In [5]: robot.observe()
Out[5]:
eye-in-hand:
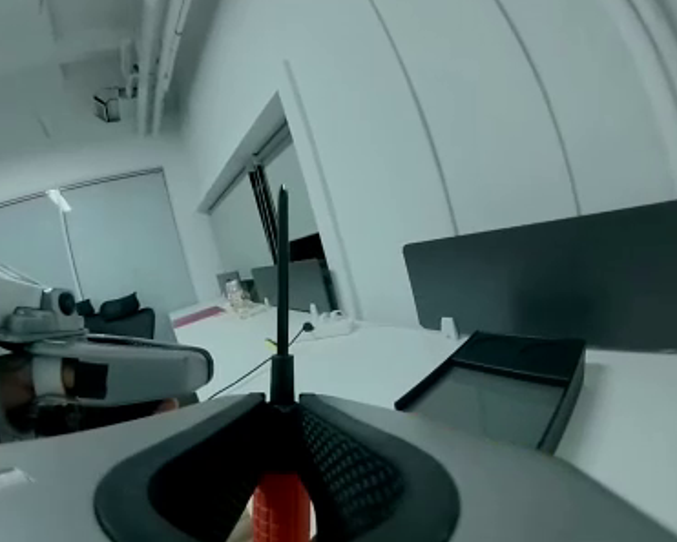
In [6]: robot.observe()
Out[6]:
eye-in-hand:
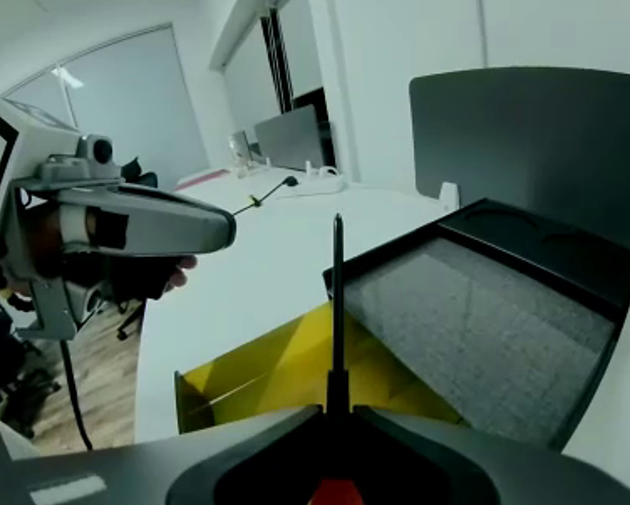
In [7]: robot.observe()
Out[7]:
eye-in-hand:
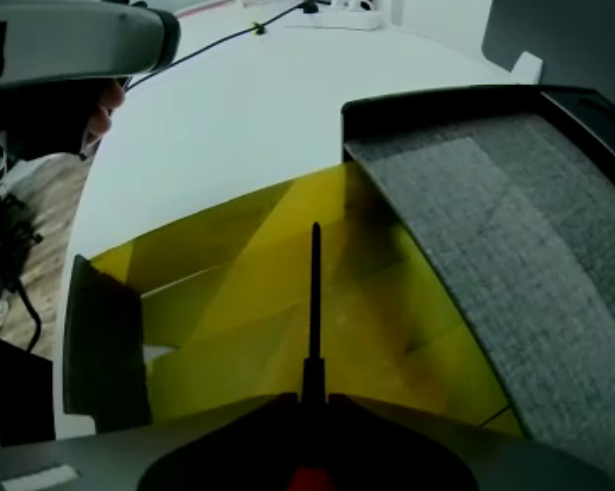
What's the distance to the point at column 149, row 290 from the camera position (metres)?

0.15

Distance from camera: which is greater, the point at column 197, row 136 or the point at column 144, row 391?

point at column 197, row 136

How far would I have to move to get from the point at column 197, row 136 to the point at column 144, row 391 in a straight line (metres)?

0.24

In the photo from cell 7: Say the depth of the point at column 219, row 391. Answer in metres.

0.12

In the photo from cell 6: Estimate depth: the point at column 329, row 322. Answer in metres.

0.24

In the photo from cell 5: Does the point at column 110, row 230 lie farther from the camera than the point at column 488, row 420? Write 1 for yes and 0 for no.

1

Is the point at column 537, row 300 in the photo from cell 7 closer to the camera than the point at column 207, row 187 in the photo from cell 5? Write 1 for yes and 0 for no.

1

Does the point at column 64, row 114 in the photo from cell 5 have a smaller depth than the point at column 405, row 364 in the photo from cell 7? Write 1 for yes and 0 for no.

0

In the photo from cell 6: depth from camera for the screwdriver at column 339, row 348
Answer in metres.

0.11

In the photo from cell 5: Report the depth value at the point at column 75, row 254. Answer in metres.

2.03

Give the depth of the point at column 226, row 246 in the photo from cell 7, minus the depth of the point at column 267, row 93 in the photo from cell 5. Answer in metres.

-1.02

